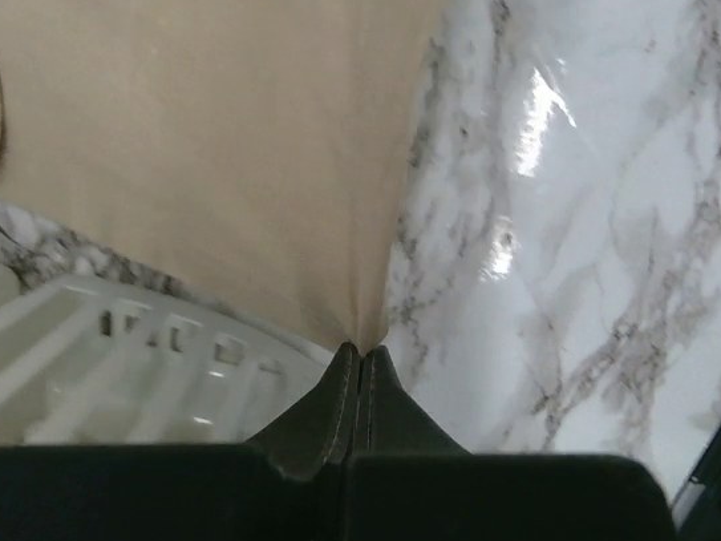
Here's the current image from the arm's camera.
Find the real distance, not the image one, between point (385, 120) and point (12, 298). A rough figure will do.
Answer: It comes to 18 centimetres.
I'm wondering how far point (251, 9) is from point (478, 4). A rough figure will do.
Answer: approx 8 centimetres
what's the real distance point (174, 297) to point (515, 33)
A rough figure will do.
Answer: About 19 centimetres apart.
Tell me how far into the scene point (385, 120) sits, measured from the camera. A rough figure will do.
Answer: 21 centimetres from the camera.
